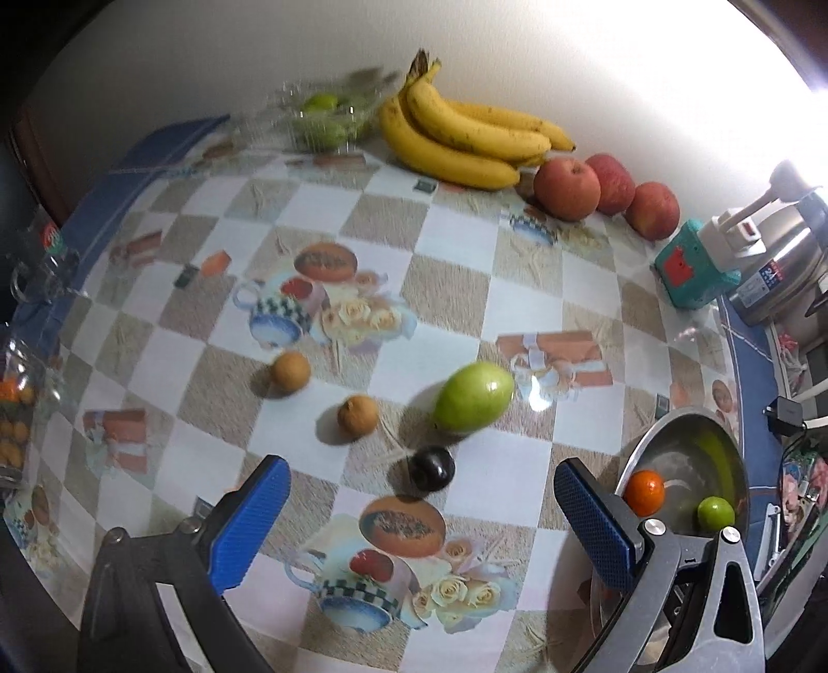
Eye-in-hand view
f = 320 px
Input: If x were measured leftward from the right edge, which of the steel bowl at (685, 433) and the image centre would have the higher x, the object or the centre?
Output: The centre.
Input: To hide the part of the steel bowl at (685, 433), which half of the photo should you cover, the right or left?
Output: Right.
